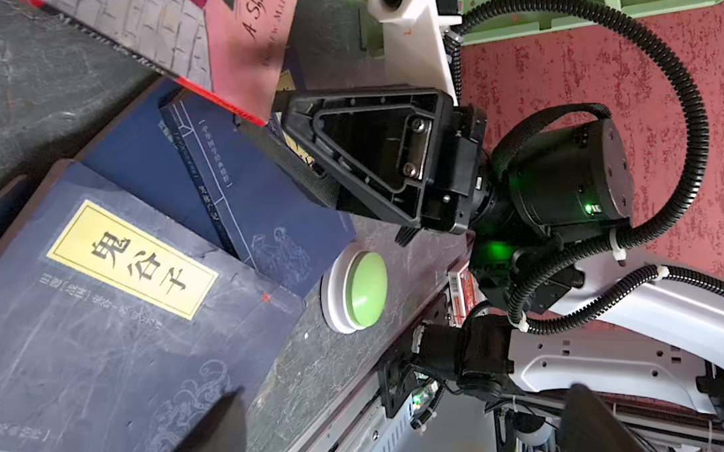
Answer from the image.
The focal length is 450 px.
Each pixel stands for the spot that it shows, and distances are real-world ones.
How far apart, point to point, are point <348, 318> and point <573, 199>? Round it.
=> 0.27 meters
i need the depth for point <216, 125>
Round it.
=> 0.32 meters
Along the viewing direction, how far away is point <536, 338>? Round it.
=> 0.52 meters
what's the gap in depth from point <573, 199> to point <680, 136>
Round it.
=> 0.41 meters
